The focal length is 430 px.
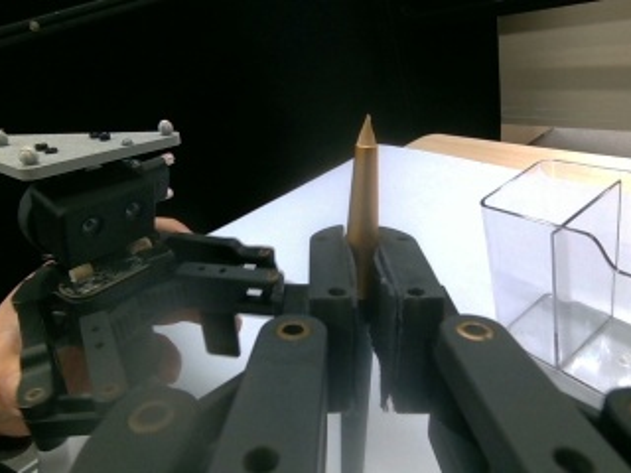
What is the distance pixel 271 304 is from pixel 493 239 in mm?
128

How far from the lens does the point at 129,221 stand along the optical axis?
194 millimetres

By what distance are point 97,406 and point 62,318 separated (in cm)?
5.9

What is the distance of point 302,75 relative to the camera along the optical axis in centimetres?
139.3

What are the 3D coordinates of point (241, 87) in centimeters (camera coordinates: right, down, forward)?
(-22.5, -45.5, 131.0)

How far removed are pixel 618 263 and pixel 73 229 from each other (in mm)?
280

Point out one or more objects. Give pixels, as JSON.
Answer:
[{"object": "pencil", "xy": [361, 186]}]

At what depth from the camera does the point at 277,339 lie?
69 millimetres

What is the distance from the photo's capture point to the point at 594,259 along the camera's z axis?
183 millimetres

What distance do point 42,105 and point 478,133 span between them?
1.255m

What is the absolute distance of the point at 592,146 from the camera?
1595 millimetres

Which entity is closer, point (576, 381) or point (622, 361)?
point (622, 361)

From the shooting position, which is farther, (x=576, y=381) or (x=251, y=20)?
(x=251, y=20)

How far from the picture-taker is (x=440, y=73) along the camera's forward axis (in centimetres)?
139.1

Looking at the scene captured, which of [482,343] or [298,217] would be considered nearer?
[482,343]

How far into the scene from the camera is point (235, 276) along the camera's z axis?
7.29 inches

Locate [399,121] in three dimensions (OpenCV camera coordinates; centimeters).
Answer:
(31.2, -42.8, 158.3)

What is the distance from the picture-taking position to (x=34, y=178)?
163 millimetres
